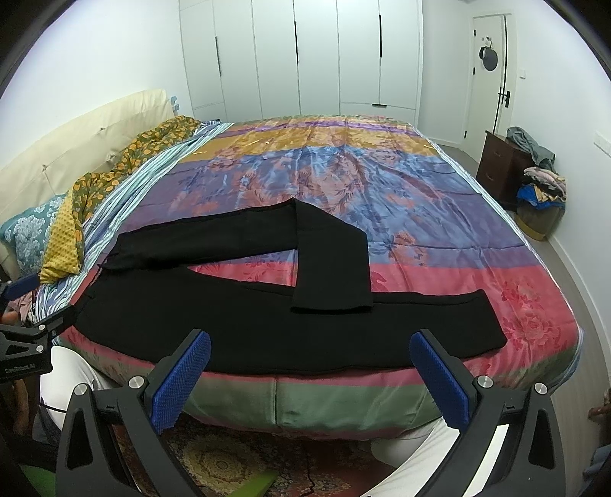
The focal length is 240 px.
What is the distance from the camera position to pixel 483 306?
0.331 m

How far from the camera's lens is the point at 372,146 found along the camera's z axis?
92.3 cm

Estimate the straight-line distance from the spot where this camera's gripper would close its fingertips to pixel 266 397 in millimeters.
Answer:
219

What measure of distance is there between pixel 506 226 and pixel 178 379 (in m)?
0.760

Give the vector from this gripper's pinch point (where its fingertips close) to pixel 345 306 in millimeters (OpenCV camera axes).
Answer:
(55, 37, 235)

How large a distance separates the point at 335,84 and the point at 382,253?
2287 millimetres

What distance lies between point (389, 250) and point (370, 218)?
11.8 centimetres

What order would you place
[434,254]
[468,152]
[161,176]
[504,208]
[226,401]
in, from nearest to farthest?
[226,401] < [434,254] < [161,176] < [504,208] < [468,152]

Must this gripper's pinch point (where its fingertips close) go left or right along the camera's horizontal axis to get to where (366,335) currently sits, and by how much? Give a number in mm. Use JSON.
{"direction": "right", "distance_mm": 82}

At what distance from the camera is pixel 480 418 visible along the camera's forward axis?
1.74 inches

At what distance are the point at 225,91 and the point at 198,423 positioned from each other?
2.772 metres

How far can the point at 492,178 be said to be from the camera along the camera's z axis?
1.513 m

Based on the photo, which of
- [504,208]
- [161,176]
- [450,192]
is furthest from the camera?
[504,208]

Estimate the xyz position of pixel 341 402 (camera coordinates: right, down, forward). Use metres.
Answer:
(0.041, 0.188, 0.267)

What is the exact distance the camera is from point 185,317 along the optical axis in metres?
0.368

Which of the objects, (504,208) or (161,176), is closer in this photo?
(161,176)

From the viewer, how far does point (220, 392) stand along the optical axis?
0.284 m

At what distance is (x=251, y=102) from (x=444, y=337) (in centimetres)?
262.5

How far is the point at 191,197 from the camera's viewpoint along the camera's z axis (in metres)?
0.717

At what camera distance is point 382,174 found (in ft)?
2.331

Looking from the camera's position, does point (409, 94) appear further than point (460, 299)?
Yes

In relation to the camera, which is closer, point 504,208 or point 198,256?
point 198,256

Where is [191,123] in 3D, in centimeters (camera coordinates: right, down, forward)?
(-91.7, -105.0, 142.2)

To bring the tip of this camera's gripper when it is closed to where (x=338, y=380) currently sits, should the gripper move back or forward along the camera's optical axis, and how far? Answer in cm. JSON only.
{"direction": "forward", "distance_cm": 15.0}

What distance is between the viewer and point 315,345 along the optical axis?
1.047 ft

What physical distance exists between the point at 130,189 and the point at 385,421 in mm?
1154

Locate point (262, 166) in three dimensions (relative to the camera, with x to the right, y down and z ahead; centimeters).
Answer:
(-18.1, -35.9, 83.8)
